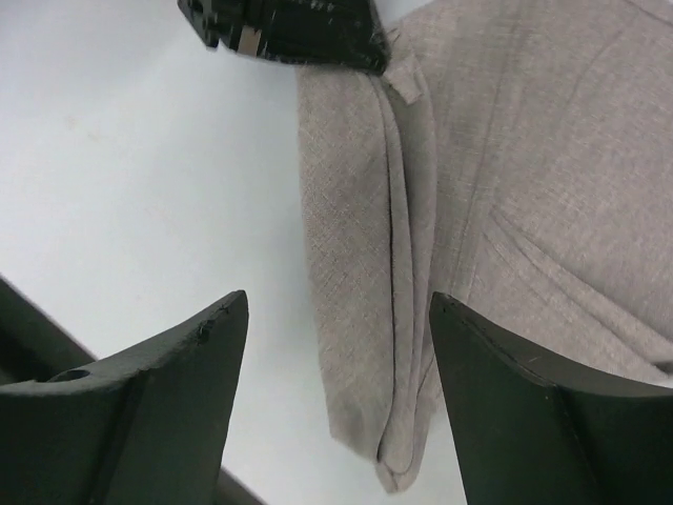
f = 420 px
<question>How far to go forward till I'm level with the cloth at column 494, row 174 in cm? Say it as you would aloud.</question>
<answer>nine centimetres</answer>
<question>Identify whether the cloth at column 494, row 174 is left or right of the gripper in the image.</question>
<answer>right</answer>
